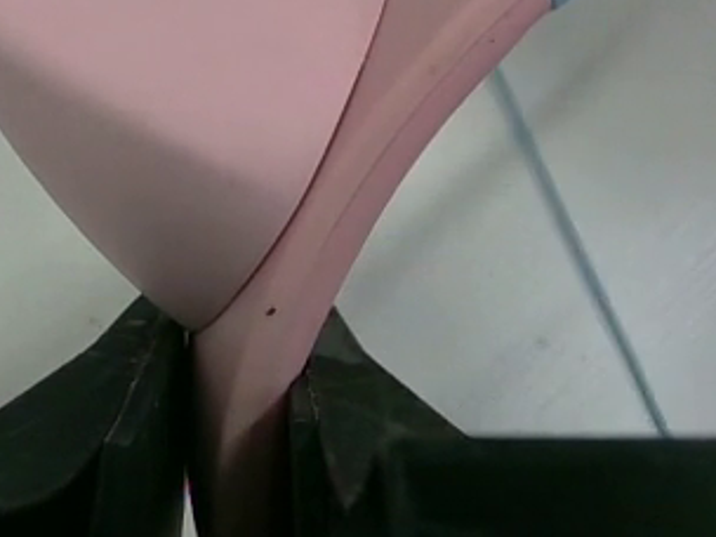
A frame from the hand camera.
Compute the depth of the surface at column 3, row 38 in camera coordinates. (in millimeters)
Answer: Approximately 95 millimeters.
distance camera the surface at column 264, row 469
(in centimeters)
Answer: 10.3 centimeters from the camera.
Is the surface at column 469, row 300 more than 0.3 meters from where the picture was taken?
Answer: Yes
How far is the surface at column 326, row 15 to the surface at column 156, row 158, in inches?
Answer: That's roughly 0.9 inches.
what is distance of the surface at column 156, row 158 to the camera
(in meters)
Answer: 0.094 meters, roughly.
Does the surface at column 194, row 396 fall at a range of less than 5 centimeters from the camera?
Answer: No
